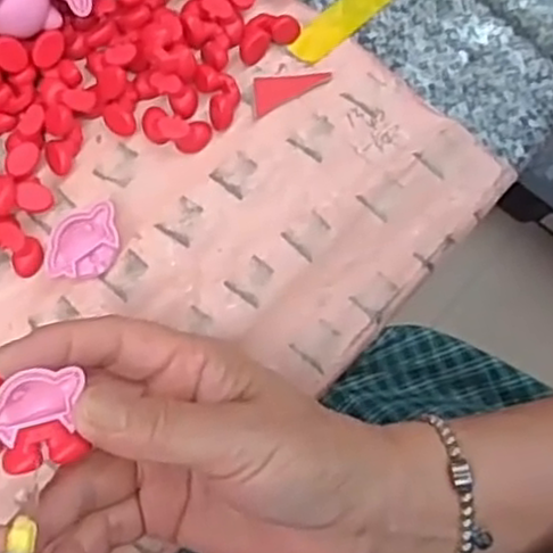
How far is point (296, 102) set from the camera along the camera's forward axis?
1.202 feet

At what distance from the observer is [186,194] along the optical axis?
356mm

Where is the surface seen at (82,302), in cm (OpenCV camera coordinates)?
(-8.5, 1.0, 34.7)

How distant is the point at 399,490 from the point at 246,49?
0.637 ft

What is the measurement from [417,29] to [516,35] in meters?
0.048

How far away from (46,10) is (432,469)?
0.798ft

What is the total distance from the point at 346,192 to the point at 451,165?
0.167 ft

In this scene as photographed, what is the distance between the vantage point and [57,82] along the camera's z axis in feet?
1.136

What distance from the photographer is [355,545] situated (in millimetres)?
311

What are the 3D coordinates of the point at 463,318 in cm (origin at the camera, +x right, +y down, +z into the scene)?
(23.6, 4.7, 107.8)

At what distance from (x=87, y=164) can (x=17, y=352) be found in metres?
0.105

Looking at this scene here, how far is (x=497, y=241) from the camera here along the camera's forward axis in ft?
3.686

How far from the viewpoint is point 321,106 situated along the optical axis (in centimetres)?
36.9

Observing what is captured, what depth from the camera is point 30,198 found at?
1.108ft

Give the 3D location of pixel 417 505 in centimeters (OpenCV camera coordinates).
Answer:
(4.9, 8.1, 31.3)

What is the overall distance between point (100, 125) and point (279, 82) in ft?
0.280

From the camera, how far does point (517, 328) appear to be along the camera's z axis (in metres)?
1.087

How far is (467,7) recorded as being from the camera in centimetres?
38.8
